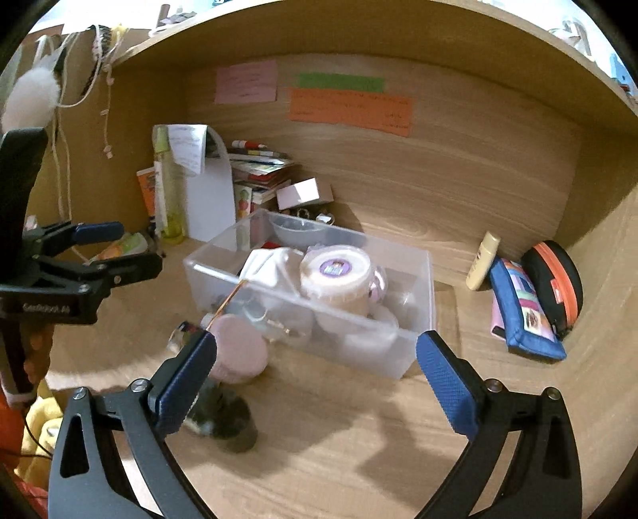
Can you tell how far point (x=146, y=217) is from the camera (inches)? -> Point (x=146, y=217) lies at roughly 16.6 inches from the camera.
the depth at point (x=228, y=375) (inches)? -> Point (x=228, y=375) appears at a camera distance of 7.2 inches.
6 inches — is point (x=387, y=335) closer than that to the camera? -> no
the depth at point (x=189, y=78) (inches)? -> The distance from the camera to point (x=189, y=78) is 14.8 inches.
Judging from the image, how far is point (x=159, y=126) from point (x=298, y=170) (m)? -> The vector from point (x=159, y=126) to point (x=298, y=170) has a length of 0.266 metres.
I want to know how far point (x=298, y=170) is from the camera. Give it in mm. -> From the lens, point (x=298, y=170) is about 423 millimetres away.
